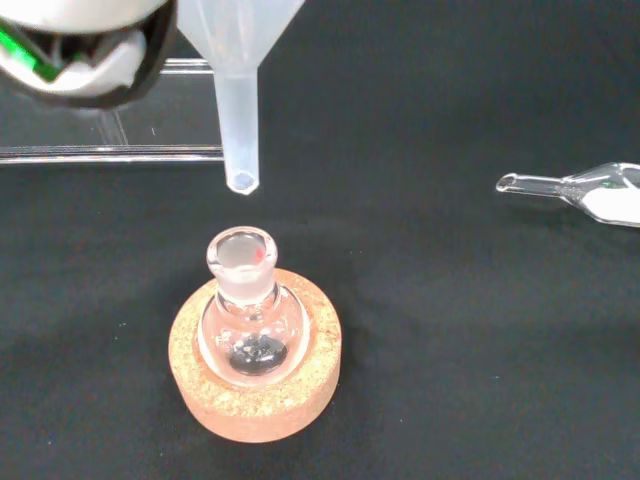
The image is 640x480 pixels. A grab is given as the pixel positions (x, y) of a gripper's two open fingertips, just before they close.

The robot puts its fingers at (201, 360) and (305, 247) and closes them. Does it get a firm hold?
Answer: Yes

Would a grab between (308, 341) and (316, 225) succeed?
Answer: No

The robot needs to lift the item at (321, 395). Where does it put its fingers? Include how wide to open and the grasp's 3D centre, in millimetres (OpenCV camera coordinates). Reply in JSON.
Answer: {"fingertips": [[179, 275], [309, 257]], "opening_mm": 56, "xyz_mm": [-33, 11, 262]}

